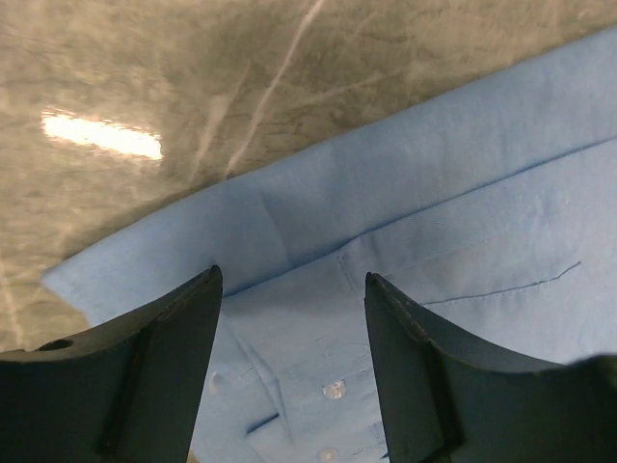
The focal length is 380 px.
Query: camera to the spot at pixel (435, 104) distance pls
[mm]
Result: The depth is 140mm.
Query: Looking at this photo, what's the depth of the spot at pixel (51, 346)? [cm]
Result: Approximately 7.5cm.
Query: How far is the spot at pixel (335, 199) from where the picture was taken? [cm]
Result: About 15.0cm.
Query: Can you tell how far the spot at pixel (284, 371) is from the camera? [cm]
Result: That's 18.6cm.
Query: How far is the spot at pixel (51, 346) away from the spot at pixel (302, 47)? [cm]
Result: I'd say 11.1cm.
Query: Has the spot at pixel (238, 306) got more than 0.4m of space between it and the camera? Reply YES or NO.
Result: NO
